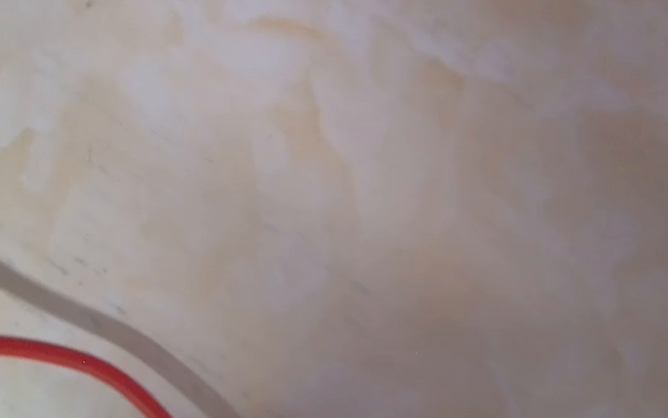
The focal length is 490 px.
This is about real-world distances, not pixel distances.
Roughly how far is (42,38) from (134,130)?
0.027 m

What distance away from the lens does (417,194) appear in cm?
10.8

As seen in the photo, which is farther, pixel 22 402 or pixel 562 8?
pixel 562 8

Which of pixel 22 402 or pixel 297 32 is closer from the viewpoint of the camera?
pixel 22 402

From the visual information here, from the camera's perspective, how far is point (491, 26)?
115 millimetres

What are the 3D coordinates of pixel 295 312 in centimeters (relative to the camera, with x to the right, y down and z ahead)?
(-0.9, 1.9, 10.0)

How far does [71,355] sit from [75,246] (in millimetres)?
20

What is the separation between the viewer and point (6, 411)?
0.084 metres

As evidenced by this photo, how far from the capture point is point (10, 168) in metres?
0.089

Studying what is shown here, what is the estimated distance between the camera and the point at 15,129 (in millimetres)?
90

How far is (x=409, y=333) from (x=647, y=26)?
0.076 m

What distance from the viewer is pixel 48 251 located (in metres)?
0.089

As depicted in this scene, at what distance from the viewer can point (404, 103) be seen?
0.358 ft

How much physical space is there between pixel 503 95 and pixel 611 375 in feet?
0.184

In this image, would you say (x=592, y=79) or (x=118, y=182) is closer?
(x=118, y=182)

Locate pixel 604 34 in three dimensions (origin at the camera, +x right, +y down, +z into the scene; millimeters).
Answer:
(52, -32, 120)

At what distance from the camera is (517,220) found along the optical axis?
112mm
